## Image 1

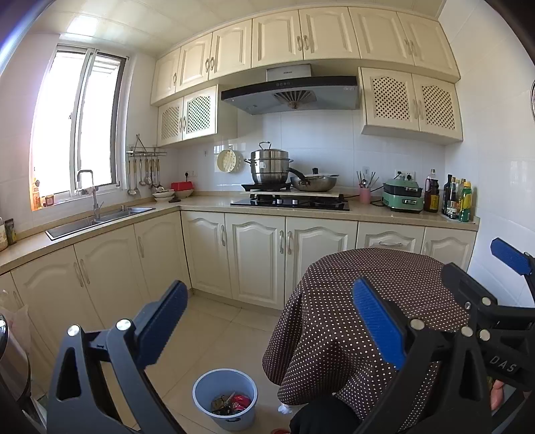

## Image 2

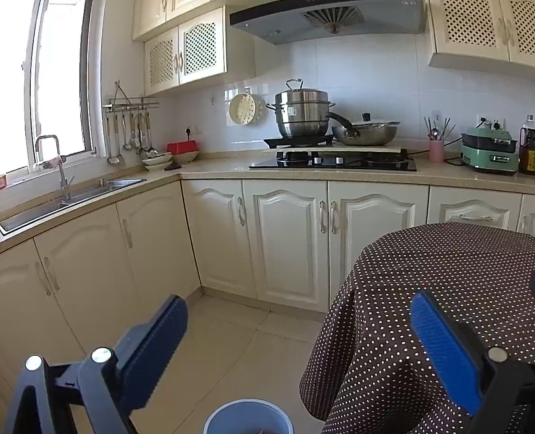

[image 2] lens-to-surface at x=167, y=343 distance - 0.10 metres
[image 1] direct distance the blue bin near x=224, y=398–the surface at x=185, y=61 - 2.36 metres
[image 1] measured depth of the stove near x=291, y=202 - 1.25 metres
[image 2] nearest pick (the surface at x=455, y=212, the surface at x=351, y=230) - the surface at x=455, y=212
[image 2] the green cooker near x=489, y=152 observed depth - 0.82 metres
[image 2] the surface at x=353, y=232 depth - 1.10 metres
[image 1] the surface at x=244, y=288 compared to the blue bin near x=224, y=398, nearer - the blue bin near x=224, y=398
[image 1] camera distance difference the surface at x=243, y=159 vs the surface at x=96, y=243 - 0.97 metres
